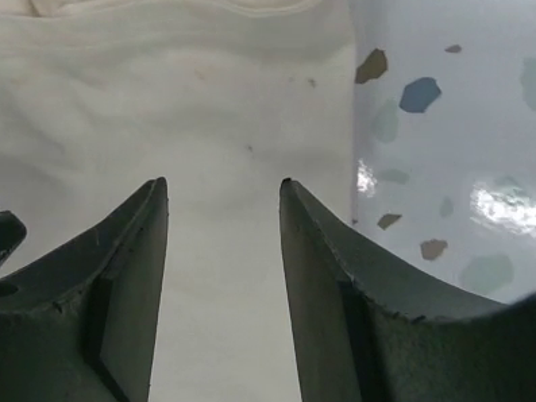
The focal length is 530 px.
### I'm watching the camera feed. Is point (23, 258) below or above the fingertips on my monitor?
below

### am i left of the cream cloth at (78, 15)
no

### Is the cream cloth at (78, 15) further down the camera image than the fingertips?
no

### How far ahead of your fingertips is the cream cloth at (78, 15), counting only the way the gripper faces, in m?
0.092 metres

